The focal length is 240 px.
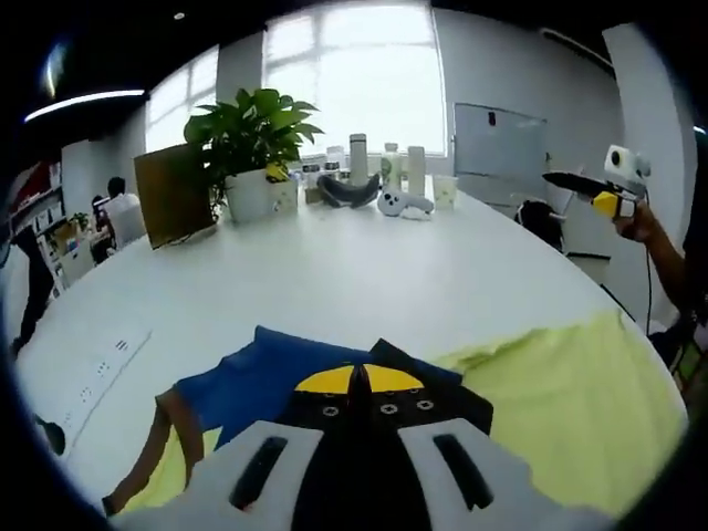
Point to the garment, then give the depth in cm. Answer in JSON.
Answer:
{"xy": [266, 376], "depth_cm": 13.5}

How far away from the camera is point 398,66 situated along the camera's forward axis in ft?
5.039

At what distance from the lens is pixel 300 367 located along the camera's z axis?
0.142 metres

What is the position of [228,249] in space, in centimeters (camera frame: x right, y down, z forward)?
(-24.7, -2.5, 38.0)

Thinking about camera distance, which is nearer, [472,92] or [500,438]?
[500,438]

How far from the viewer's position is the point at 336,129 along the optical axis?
190.8 cm

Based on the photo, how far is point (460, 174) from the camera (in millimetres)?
1663

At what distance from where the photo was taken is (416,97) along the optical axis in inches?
65.85

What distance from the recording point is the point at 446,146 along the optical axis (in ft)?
5.957

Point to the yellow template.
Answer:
[564, 398]

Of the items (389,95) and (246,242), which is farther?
(389,95)

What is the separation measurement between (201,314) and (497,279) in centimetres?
34.8

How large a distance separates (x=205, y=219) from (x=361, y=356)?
2.042 feet

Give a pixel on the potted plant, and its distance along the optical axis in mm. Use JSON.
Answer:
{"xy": [249, 138], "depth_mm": 461}

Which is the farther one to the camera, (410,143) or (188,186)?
(410,143)

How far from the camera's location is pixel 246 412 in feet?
0.355

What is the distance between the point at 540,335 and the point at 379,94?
7.263 feet

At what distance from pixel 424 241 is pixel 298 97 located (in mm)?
2229

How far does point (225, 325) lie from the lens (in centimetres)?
19.4

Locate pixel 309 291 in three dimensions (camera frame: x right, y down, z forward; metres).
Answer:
(-0.058, 0.032, 0.250)
